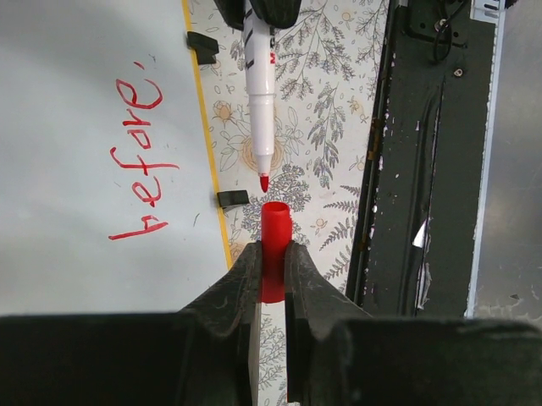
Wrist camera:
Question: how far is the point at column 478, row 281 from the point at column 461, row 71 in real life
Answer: roughly 233 mm

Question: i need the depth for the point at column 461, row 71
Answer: 396 mm.

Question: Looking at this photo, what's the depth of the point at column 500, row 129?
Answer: The depth is 401 mm.

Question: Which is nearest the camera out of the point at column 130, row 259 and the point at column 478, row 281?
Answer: It's the point at column 130, row 259.

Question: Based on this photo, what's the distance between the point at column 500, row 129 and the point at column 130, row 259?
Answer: Best guess: 405 mm.

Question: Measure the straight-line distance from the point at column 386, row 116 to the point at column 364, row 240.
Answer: Best guess: 134 mm.

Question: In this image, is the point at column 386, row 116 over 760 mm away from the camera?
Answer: No

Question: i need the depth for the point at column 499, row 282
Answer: It's roughly 390 mm from the lens.

